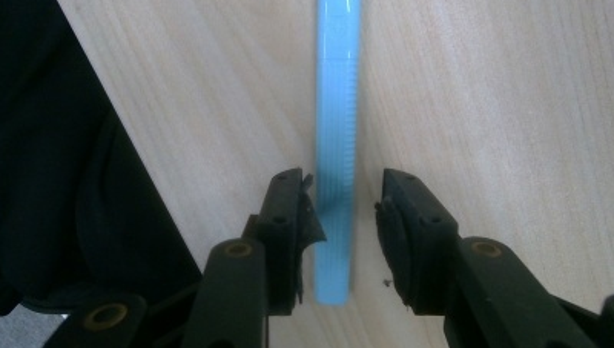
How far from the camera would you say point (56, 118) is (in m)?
0.172

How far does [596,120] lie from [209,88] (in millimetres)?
129

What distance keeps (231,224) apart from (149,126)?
0.156ft

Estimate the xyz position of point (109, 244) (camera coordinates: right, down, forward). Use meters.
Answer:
(-0.112, 0.040, 0.190)

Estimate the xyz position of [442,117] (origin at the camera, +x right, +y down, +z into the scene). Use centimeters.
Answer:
(4.6, -1.9, 11.1)

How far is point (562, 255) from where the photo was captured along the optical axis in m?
0.121

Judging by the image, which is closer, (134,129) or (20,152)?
(134,129)

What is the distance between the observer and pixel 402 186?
8.3cm

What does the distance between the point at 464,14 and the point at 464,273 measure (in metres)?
0.081

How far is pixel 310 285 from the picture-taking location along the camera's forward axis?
0.444 ft

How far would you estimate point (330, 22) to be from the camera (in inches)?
4.03

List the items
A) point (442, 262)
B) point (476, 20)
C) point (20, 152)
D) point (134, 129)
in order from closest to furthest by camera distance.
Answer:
point (442, 262) < point (476, 20) < point (134, 129) < point (20, 152)

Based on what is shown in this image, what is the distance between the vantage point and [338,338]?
14.2 cm

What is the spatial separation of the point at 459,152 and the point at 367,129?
0.107ft

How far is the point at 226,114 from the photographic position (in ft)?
0.389

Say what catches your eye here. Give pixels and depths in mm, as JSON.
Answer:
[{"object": "light blue plastic toothbrush", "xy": [336, 143], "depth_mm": 112}]

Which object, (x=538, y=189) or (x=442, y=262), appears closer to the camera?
(x=442, y=262)

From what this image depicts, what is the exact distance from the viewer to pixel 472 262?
6.2 cm
